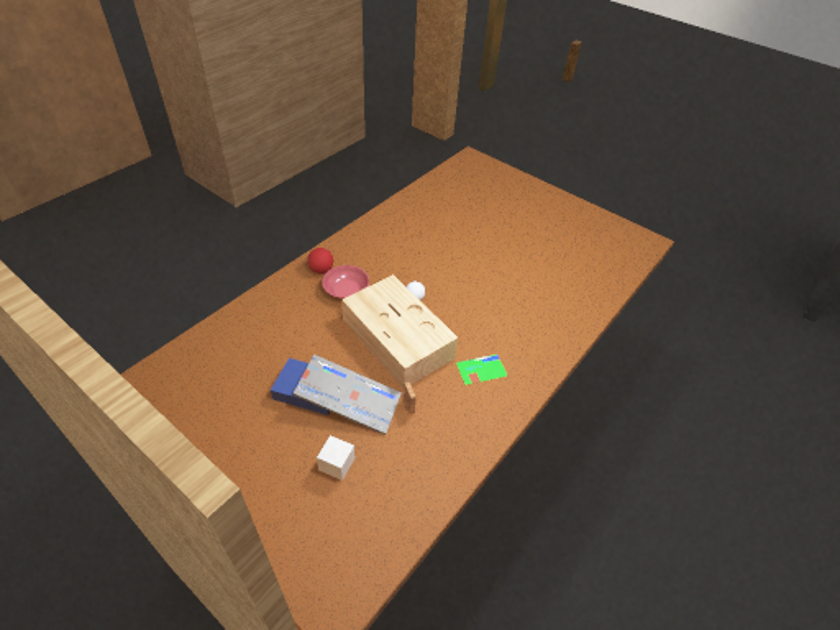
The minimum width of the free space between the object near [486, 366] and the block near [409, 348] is 1 cm.
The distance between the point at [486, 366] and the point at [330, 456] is 36 cm.
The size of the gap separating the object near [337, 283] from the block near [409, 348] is 2 cm.
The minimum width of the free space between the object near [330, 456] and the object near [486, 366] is 25 cm.
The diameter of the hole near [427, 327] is 3 cm.
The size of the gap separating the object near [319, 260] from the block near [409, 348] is 13 cm.
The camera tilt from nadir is 43°.
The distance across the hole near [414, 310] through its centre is 3 cm.
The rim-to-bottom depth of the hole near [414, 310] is 1 cm.
